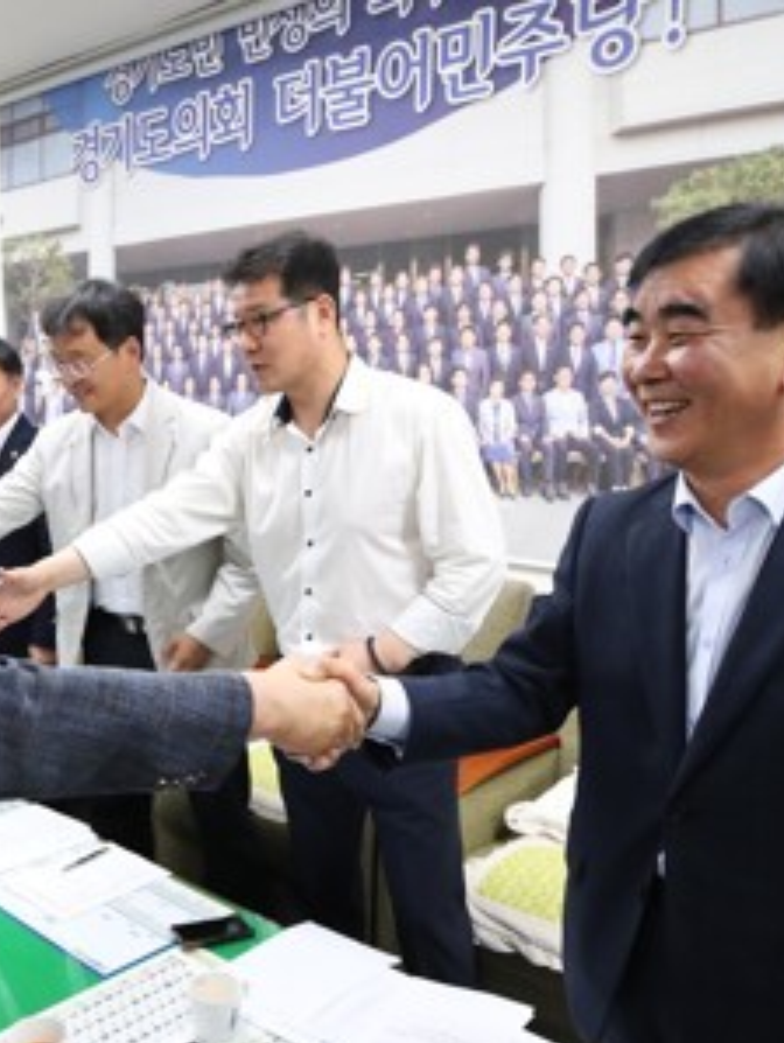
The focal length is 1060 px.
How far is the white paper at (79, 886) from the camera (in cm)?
204.9
